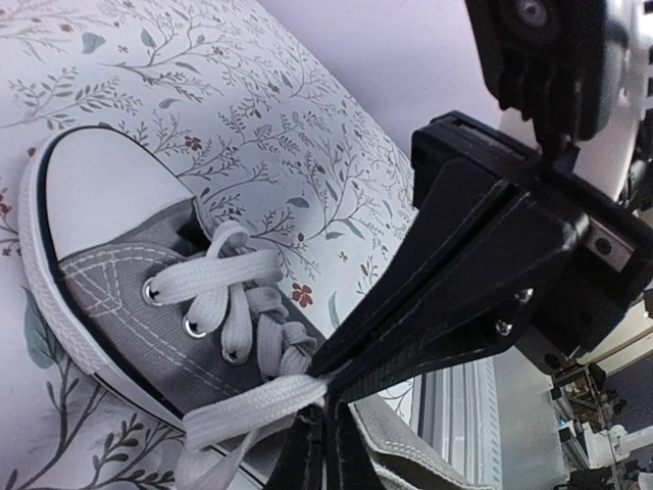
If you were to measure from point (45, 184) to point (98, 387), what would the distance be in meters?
0.075

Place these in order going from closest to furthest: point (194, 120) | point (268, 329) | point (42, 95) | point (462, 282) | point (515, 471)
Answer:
1. point (462, 282)
2. point (268, 329)
3. point (42, 95)
4. point (194, 120)
5. point (515, 471)

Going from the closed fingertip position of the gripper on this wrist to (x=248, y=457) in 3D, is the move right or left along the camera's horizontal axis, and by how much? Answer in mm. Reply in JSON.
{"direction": "left", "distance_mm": 26}

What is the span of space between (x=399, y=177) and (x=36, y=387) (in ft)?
1.656

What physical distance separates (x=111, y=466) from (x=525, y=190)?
0.538ft

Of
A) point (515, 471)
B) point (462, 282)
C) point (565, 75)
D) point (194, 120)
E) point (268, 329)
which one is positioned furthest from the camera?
point (515, 471)

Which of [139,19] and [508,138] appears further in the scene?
[139,19]

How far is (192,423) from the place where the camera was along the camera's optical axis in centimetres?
8.1

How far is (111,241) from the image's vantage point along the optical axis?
0.095 m

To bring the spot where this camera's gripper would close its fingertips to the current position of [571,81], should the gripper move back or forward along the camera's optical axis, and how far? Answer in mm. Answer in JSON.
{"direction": "back", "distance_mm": 40}

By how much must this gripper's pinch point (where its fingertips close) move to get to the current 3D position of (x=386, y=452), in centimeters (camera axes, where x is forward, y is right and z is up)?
(2.4, 2.4, -3.1)

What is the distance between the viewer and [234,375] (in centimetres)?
10.5

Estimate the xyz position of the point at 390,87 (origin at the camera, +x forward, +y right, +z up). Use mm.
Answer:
(600, 124, 285)

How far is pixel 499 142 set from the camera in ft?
0.365

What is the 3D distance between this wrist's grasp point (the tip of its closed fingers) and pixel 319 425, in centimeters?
1.4

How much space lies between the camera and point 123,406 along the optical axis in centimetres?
10.6

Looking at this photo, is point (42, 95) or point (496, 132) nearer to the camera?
point (496, 132)

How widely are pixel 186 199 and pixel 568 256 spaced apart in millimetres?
133

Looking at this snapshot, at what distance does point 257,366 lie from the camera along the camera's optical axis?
0.109 m

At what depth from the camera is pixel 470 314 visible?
8.7 centimetres

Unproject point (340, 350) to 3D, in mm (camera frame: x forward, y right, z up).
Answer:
(90, 4, -29)

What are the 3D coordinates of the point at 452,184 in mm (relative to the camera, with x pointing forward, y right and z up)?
(101, 40, 17)

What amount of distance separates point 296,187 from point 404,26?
0.460 m

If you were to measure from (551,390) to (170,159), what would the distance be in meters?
0.841

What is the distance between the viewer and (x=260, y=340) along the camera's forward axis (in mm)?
106

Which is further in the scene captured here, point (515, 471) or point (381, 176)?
point (381, 176)

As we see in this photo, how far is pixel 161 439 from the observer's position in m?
0.109
